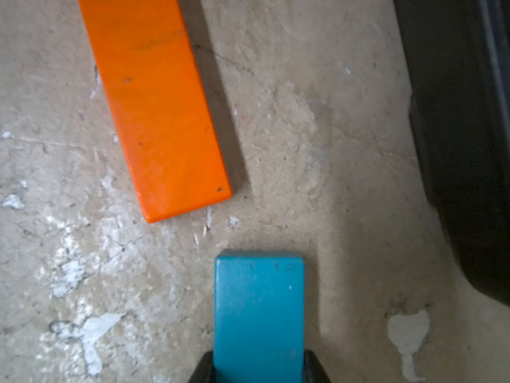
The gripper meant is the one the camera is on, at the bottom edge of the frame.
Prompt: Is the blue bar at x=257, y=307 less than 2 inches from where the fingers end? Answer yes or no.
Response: yes

